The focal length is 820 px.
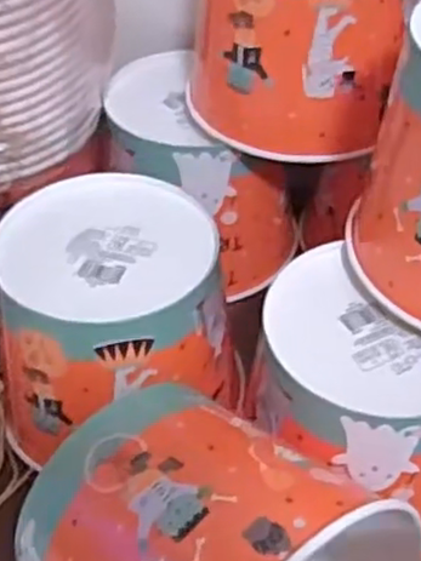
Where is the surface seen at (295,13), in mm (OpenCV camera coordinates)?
(51, -158, 485)

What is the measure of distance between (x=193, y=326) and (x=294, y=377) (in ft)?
0.267

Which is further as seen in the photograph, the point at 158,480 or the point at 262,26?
the point at 262,26

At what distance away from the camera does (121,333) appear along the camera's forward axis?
1.488ft

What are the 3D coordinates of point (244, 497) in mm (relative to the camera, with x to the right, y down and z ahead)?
(15, 91, 346)

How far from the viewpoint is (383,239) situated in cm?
43.8

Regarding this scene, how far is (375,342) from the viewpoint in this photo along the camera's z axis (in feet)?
1.453

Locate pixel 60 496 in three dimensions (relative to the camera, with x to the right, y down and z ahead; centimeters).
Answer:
(-6.8, 9.9, 38.6)

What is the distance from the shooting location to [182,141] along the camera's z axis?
0.572 metres

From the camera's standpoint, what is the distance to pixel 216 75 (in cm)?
54.3

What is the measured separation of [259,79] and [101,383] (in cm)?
21.3

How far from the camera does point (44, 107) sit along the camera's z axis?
52.4cm

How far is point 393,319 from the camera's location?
17.78 inches

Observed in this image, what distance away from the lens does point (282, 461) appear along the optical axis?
0.373 m

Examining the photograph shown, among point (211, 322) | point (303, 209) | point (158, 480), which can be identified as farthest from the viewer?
point (303, 209)

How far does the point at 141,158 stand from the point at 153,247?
101 mm

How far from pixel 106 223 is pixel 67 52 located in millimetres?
107

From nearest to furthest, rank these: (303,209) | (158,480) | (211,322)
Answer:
(158,480), (211,322), (303,209)

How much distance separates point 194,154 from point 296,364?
19.8 cm

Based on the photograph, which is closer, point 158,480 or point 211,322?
point 158,480

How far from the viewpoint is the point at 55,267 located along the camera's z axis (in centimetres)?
48.2
